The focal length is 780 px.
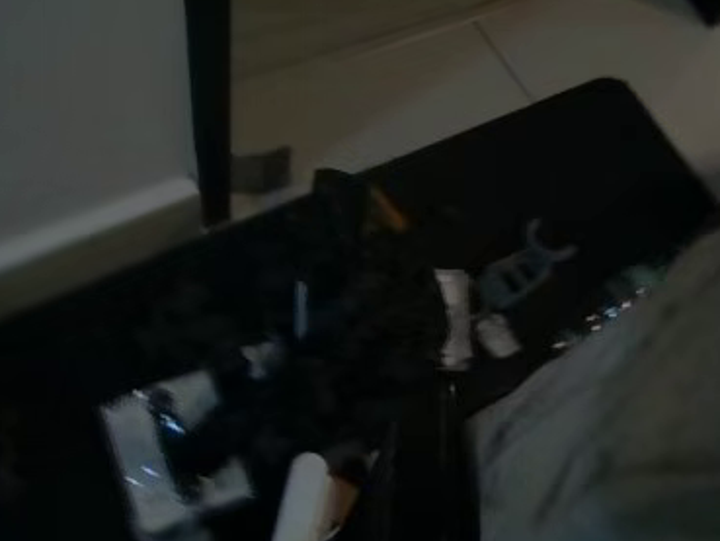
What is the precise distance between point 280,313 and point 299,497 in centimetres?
19.2

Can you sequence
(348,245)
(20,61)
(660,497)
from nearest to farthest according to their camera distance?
(660,497), (20,61), (348,245)

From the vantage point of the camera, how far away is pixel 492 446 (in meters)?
0.082

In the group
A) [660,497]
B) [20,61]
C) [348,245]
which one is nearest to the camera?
[660,497]

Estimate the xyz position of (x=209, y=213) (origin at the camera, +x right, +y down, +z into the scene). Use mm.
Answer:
(-155, -59, 862)

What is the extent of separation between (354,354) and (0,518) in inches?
13.78

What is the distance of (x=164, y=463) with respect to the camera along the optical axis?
764 millimetres

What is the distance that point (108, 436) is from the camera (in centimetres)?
77.3

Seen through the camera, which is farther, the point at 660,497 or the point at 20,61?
the point at 20,61

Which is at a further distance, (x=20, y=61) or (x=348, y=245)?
(x=348, y=245)

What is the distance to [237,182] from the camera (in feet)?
2.954

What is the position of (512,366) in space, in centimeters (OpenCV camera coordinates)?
(16.5, 10.3, 83.8)

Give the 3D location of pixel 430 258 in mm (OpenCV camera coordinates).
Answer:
(80, -13, 885)

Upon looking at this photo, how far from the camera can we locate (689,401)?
6.8 centimetres

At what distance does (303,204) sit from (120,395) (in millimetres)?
256

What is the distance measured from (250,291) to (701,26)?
77.2cm

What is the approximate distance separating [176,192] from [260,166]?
131mm

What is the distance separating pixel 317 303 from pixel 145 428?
0.205m

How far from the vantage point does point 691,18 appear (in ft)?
3.669

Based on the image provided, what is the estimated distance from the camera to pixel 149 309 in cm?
82.1

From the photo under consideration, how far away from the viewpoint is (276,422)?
74.1 cm

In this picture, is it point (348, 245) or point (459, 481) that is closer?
point (459, 481)

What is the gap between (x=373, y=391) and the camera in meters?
0.742
